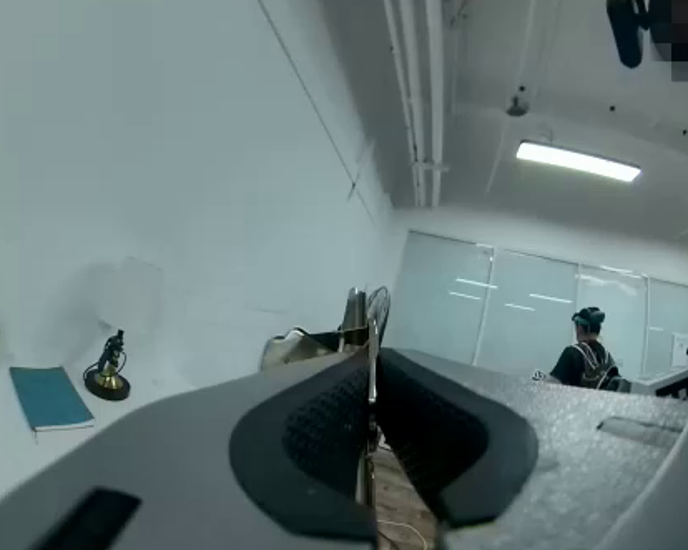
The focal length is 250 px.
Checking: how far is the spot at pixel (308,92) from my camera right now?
approximately 115.7 centimetres
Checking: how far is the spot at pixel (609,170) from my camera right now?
approximately 145.0 centimetres
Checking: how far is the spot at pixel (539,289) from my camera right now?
approximately 255.1 centimetres
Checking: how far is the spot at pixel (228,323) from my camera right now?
approximately 118.8 centimetres
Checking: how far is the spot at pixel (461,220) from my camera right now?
approximately 300.5 centimetres
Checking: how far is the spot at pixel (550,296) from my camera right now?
approximately 249.4 centimetres
